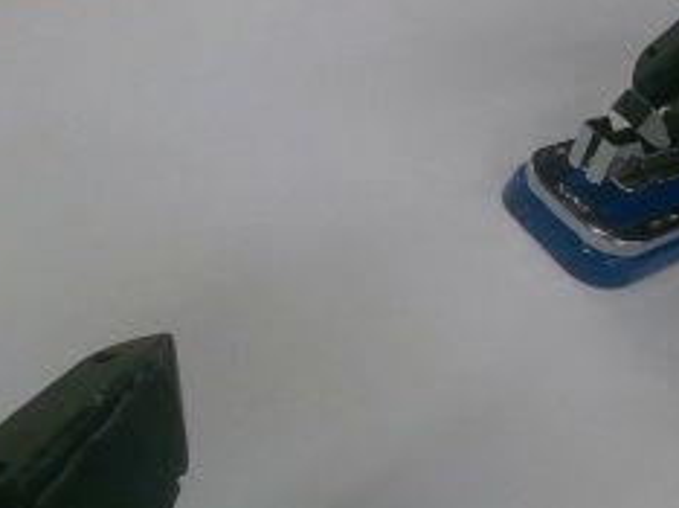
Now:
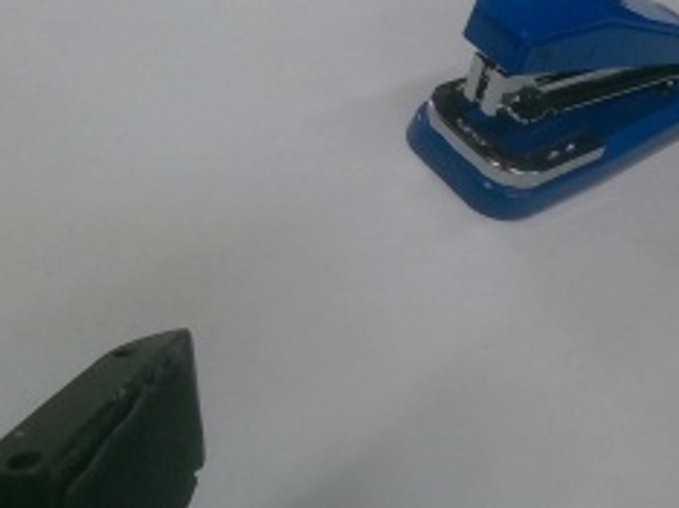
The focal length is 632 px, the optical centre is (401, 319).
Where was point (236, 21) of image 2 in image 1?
[336, 78]
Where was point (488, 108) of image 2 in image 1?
[594, 176]
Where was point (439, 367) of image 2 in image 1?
[540, 440]
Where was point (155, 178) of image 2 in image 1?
[258, 231]
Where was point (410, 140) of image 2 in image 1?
[507, 203]
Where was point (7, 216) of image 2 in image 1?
[119, 263]
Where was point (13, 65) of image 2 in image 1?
[128, 115]
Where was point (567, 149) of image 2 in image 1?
[670, 219]
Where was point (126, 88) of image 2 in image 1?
[232, 140]
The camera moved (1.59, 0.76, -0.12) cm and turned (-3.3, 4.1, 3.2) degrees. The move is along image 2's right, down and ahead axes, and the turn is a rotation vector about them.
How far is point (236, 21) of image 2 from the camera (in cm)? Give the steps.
Match in image 1: (336, 78)
Lens distortion: small
Without the rotation = (336, 78) rotated by (3.3, -4.1, -3.2) degrees = (273, 38)
Disparity in x = 273 - 236 = 37 px
Pixels from centre = 273 - 401 = -128 px
Depth = (focal length * move right - pixels from centre * move ahead) / disparity = (632 * 1.59 - (-128) * (-0.12)) / 37 = (1004.88 - 15.36) / 37 = 989.52 / 37 = 26.7 cm
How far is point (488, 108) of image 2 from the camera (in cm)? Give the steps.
Match in image 1: (594, 176)
Lens distortion: small
Without the rotation = (594, 176) rotated by (3.3, -4.1, -3.2) degrees = (539, 131)
Disparity in x = 539 - 488 = 51 px
Pixels from centre = 539 - 401 = 138 px
Depth = (focal length * move right - pixels from centre * move ahead) / disparity = (632 * 1.59 - 138 * (-0.12)) / 51 = (1004.88 - (-16.56)) / 51 = 1021.44 / 51 = 20.0 cm
